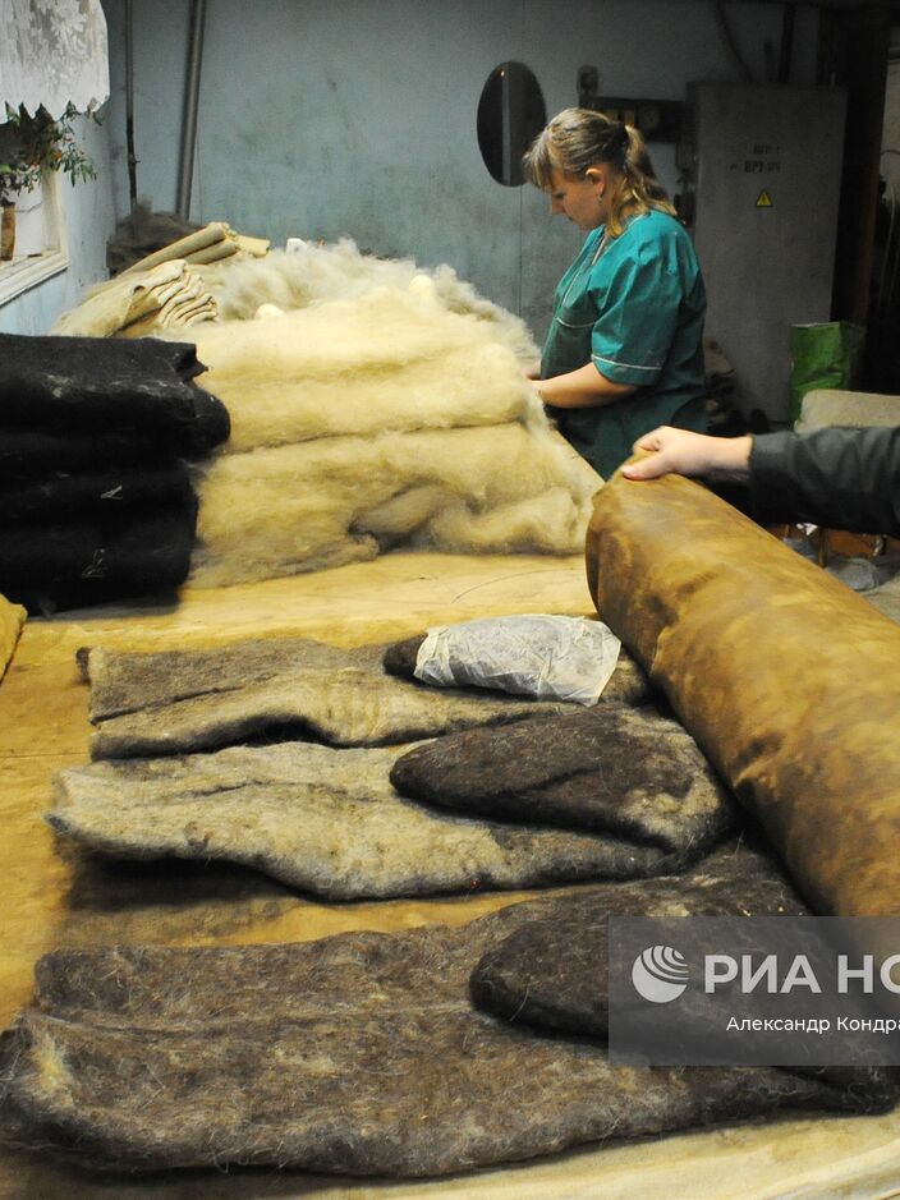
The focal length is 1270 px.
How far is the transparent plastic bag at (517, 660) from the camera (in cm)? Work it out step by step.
Endpoints: (421, 643), (617, 665)
Physical size ~ 24.9 cm
Apparent size = sqrt((617 - 421)**2 + (665 - 643)**2) = 197 px
Distance = focal length * physical size / apparent size = 1270 * 24.9 / 197 = 160.5 cm
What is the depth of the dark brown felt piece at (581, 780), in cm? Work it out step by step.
Endpoints: (396, 760), (732, 824)
Physical size ~ 35.4 cm
Apparent size = sqrt((732 - 396)**2 + (824 - 760)**2) = 342 px
Distance = focal length * physical size / apparent size = 1270 * 35.4 / 342 = 131.5 cm
